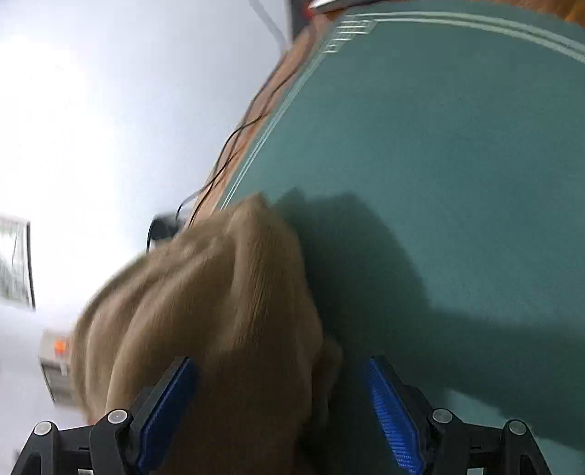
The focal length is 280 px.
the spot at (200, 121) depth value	160.8 centimetres.
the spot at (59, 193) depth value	154.1 centimetres.
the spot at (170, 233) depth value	203.1 centimetres.
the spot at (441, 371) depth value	9.9 centimetres.
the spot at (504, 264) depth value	9.2 centimetres.
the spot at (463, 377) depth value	9.0 centimetres.
